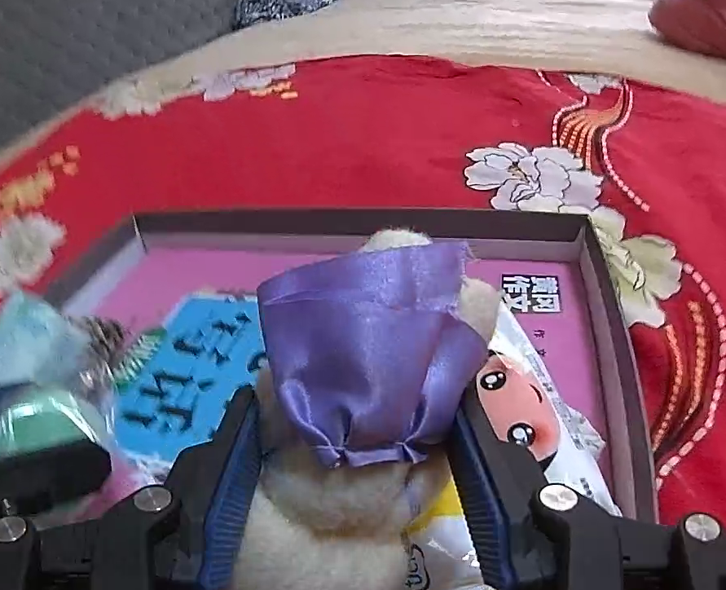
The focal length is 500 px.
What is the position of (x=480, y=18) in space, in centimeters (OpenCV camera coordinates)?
(24.9, -57.8, 91.6)

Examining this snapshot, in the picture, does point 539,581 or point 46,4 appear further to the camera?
point 46,4

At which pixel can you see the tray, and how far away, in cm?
(603, 275), 22.0 cm

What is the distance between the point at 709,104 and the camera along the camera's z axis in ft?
1.373

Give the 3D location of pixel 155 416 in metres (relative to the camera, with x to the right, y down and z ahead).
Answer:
(-0.096, 0.057, 0.213)

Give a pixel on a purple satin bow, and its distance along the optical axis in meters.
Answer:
[363, 356], 0.097 meters

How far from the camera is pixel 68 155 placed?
0.479m

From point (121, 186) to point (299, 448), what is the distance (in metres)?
0.392

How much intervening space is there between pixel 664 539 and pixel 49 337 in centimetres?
22.0

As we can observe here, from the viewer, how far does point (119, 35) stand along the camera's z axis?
0.815m

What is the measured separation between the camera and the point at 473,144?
0.396m

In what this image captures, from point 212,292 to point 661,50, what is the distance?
2.795ft

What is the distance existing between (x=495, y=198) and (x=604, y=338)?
153 millimetres

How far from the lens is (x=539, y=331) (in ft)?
0.762

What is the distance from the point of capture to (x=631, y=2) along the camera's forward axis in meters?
1.124

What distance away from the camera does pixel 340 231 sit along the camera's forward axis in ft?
0.981

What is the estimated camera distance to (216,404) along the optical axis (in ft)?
0.710

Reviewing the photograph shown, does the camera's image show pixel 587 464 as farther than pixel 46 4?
No

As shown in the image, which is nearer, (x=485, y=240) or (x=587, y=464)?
(x=587, y=464)
